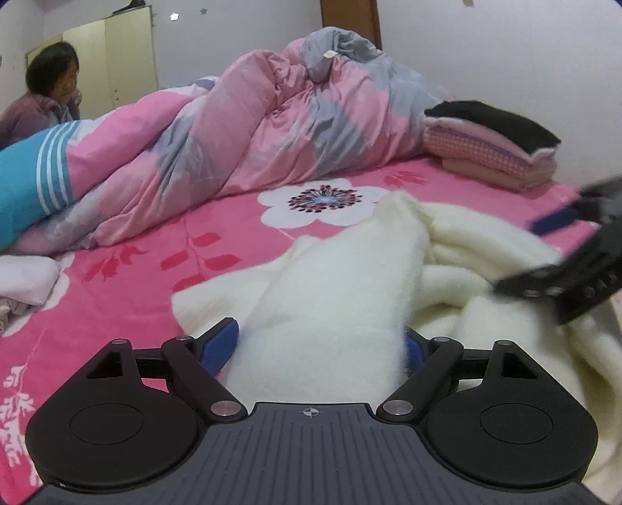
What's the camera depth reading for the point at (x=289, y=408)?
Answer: 64 mm.
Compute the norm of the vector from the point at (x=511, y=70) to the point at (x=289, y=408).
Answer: 1713 mm.
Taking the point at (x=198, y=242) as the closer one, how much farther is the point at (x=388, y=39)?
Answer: 1204 mm.
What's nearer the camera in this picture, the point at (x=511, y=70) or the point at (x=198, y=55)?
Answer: The point at (x=511, y=70).
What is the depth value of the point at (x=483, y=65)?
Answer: 1132 mm.
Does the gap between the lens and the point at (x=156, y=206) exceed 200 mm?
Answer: Yes.
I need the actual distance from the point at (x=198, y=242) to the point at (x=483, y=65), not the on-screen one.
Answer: 1672 mm.
